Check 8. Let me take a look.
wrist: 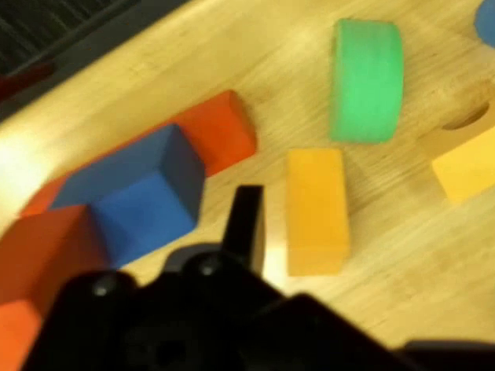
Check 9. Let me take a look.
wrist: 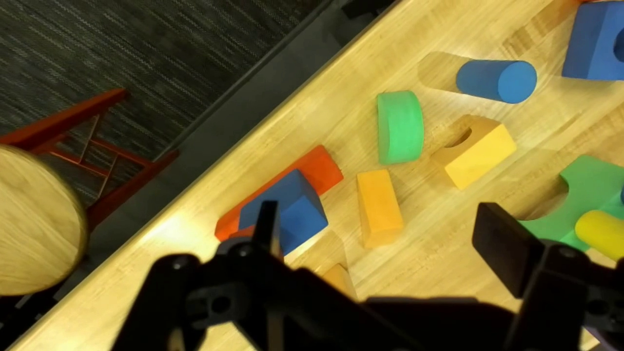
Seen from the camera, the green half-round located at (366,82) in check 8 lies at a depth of 34 cm.
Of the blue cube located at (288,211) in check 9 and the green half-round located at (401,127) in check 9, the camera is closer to the blue cube.
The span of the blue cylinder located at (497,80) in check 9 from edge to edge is 4 cm.
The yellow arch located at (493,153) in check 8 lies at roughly 37 cm from the camera.
